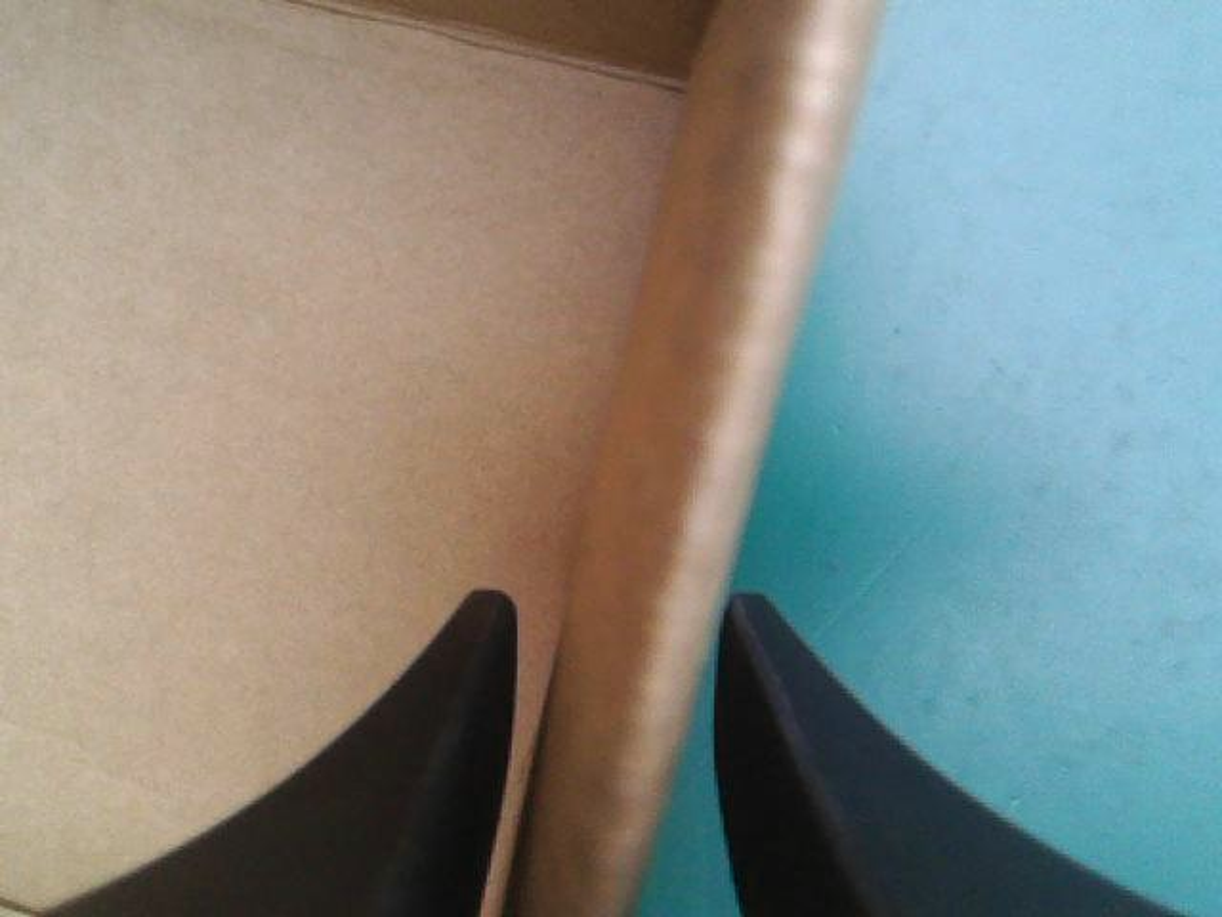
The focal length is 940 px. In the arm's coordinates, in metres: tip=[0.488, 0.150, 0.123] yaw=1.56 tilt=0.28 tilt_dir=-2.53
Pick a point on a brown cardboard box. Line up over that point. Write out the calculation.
Brown cardboard box: at (346, 367)
Going straight down, the gripper lands at: (652, 575)
Error right in the image ≈ -0.052 m
Error up in the image ≈ 0.033 m
Image right, in the arm's axes = (cos(yaw), sin(yaw)) = (cos(1.56), sin(1.56)) = (0.011, 1.000)
Image up, in the arm's axes = (-sin(yaw), cos(yaw)) = (-1.000, 0.011)
Move = error right * image right + error up * image up = -0.052 * (0.011, 1.000) + 0.033 * (-1.000, 0.011) = (-0.034, -0.052) m
Goal = tip + move = (0.488, 0.150) + (-0.034, -0.052) = (0.454, 0.098) m
Distance to move = sqrt((-0.034)^2 + (-0.052)^2) = 0.062 m
Already lined up (within 0.02 m)? 0.062 >= 0.02, so no
